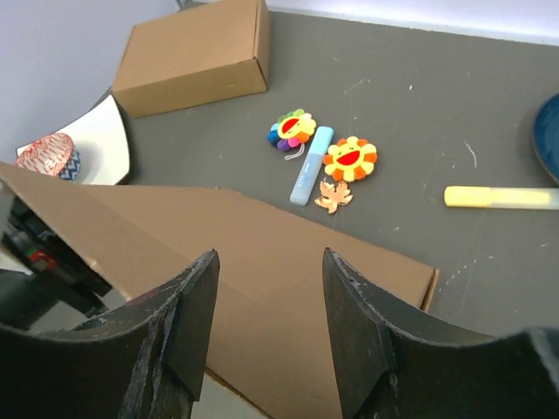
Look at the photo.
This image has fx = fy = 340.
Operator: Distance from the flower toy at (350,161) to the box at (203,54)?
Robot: I'd say 30.7cm.
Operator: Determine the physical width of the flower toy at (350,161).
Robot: About 6.8cm.
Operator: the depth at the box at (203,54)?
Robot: Approximately 54.7cm.
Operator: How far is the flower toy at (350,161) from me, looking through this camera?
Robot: Somewhere near 43.1cm.
